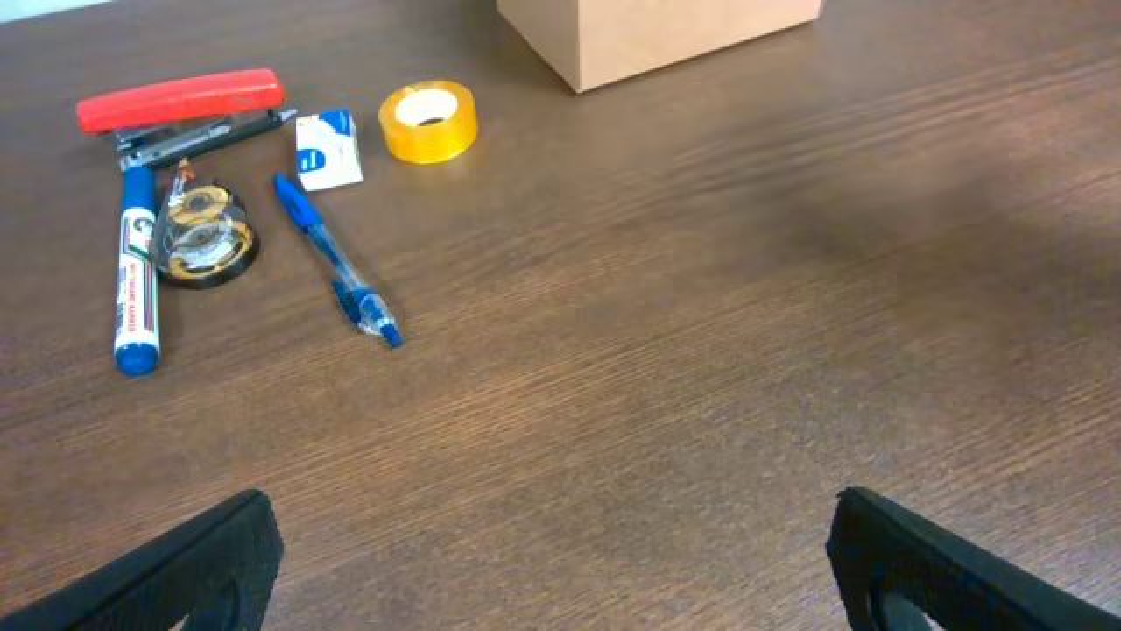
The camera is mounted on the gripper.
To grasp the yellow tape roll, the gripper must open about 2.0in.
In terms of distance to the camera, between the marker at (137, 314) and the yellow tape roll the larger belongs to the yellow tape roll.
The pen at (359, 300) sits 10.1in from the camera.
